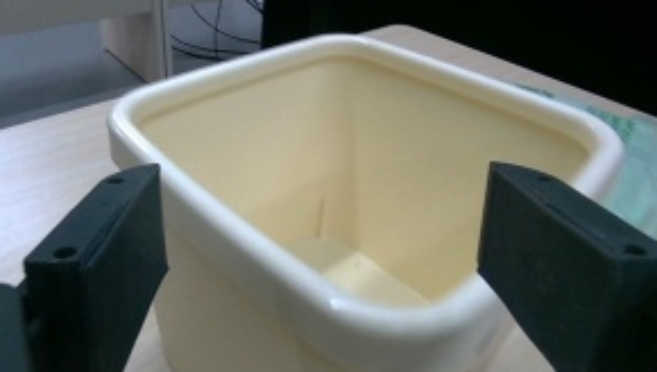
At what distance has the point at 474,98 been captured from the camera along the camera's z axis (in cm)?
24.5

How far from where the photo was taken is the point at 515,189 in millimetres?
92

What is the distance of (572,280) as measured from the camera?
7.8 centimetres

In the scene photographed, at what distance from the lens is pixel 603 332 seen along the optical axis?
2.88 inches

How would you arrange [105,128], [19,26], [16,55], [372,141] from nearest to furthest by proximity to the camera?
[372,141]
[105,128]
[19,26]
[16,55]

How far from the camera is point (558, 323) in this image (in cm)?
8.2

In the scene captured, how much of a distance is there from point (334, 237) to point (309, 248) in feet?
0.06

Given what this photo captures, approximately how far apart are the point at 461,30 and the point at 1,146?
3.973ft

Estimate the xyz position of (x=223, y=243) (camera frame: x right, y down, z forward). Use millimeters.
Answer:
(-30, 16, 139)

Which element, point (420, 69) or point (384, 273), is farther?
point (384, 273)

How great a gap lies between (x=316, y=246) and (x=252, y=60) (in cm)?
14.7

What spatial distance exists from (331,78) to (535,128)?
10.9 cm

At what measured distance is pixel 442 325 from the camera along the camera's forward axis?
121 mm

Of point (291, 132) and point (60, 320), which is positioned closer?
point (60, 320)

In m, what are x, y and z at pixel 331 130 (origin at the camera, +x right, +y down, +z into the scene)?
(0.001, -0.033, 0.292)

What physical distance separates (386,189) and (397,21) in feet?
4.32

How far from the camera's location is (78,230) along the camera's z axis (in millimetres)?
71

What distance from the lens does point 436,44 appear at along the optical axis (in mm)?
705

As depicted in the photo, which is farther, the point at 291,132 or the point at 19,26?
the point at 19,26

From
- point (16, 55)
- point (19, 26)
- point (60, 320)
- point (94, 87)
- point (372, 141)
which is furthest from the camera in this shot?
point (16, 55)

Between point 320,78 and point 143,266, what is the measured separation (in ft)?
0.67

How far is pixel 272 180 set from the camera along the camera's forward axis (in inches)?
11.17

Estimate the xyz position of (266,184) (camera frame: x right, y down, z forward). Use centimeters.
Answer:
(-3.6, -0.1, 28.2)
